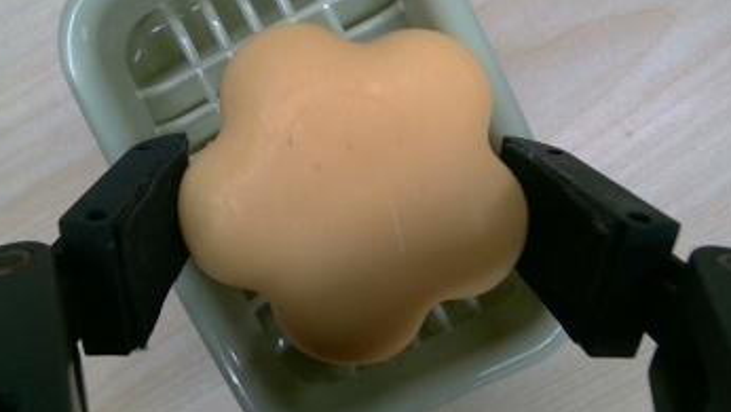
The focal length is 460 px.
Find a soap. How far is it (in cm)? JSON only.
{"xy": [353, 208], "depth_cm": 7.5}
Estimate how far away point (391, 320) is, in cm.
7.5
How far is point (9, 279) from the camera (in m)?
0.064
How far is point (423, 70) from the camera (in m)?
0.079
